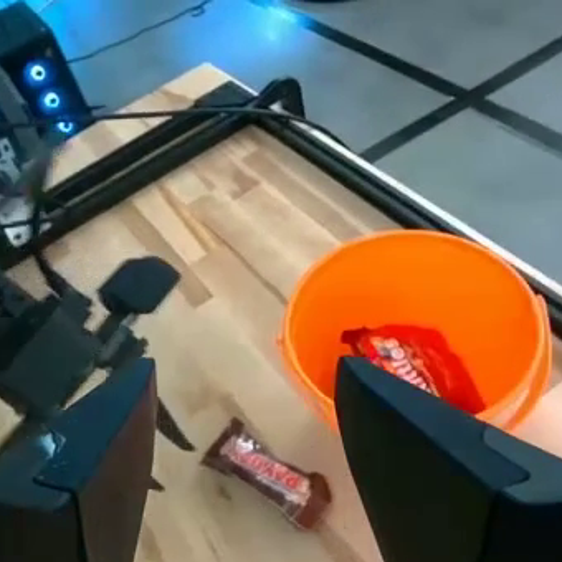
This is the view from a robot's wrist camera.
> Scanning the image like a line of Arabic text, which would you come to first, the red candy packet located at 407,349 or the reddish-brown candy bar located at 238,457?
The red candy packet
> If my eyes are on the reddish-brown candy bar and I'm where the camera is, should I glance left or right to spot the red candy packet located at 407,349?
Right
